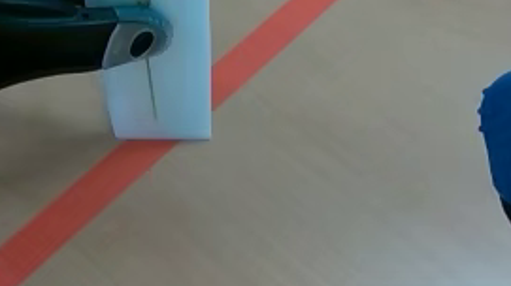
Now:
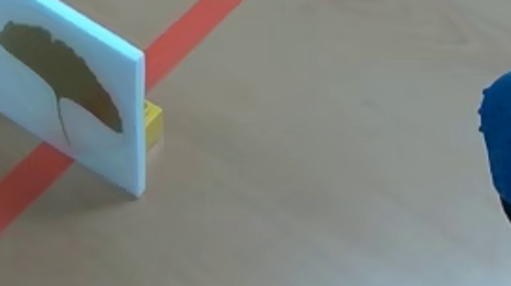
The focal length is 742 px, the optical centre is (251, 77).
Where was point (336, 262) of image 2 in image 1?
[440, 264]
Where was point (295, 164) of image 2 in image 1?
[400, 160]
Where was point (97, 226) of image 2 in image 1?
[198, 209]
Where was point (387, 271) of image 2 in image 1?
[494, 277]
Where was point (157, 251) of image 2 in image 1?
[257, 238]
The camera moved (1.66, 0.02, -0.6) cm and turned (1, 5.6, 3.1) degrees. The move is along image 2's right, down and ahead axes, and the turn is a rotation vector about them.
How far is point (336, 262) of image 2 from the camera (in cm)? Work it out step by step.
In image 1: (440, 264)
Lens distortion: small
Corrected for the turn = (440, 264) rotated by (-1, -5.6, -3.1) degrees = (375, 265)
Disparity in x = 375 - 336 = 39 px
Pixels from centre = 375 - 251 = 124 px
Depth = (focal length · move right - pixels from centre · move ahead) / disparity = (742 · 1.66 - 124 · (-0.6)) / 39 = (1231.72 - (-74.4)) / 39 = 1306.12 / 39 = 33.5 cm
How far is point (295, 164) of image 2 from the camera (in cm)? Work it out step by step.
In image 1: (400, 160)
Lens distortion: small
Corrected for the turn = (400, 160) rotated by (-1, -5.6, -3.1) degrees = (331, 166)
Disparity in x = 331 - 295 = 36 px
Pixels from centre = 331 - 251 = 80 px
Depth = (focal length · move right - pixels from centre · move ahead) / disparity = (742 · 1.66 - 80 · (-0.6)) / 36 = (1231.72 - (-48)) / 36 = 1279.72 / 36 = 35.5 cm
